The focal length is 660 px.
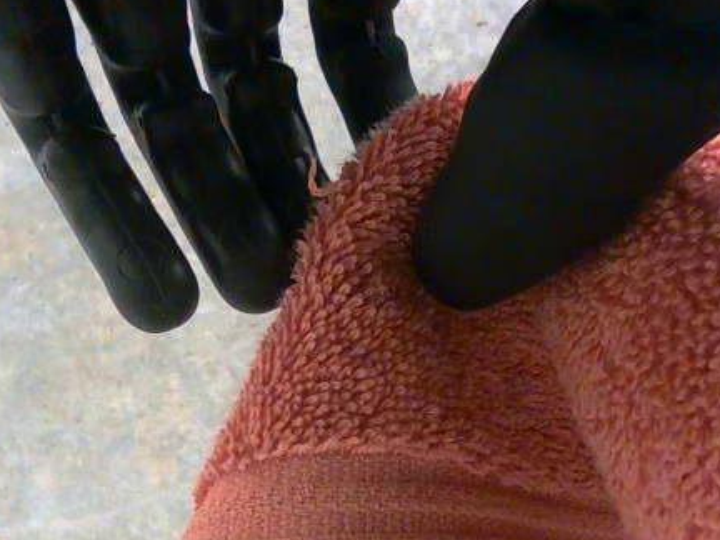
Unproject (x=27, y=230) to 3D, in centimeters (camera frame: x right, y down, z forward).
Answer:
(-33.2, -3.9, 64.0)

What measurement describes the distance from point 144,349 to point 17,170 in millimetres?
217

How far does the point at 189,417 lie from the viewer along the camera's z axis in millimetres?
658

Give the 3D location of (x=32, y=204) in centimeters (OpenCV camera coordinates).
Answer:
(-32.7, -6.6, 64.4)

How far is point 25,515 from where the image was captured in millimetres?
617

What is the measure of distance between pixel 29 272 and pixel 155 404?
0.596 ft

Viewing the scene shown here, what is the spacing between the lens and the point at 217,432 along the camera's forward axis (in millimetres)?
663

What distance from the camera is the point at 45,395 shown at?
0.63 metres

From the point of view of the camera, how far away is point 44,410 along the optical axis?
2.065ft

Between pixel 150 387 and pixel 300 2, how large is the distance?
43.9 centimetres

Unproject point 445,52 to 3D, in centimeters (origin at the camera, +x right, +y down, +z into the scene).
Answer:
(9.4, -24.1, 75.0)

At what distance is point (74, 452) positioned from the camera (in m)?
0.63

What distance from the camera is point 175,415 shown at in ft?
2.15

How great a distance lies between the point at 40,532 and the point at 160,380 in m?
0.19

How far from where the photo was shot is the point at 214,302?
26.52 inches

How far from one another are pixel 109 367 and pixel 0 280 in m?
0.14

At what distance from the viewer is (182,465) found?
2.142 ft
